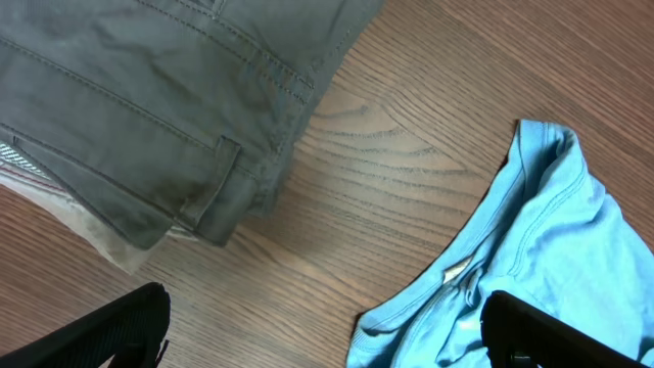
To line the gripper up with the grey trousers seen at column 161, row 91 in its own frame, it must move 4 cm up.
The off-center distance of the grey trousers from the gripper centerline is 8 cm to the left.
Measured sideways from the fingers, the position of the T-shirt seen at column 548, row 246 is 17 cm to the right.
In camera coordinates, the T-shirt has a depth of 26 cm.
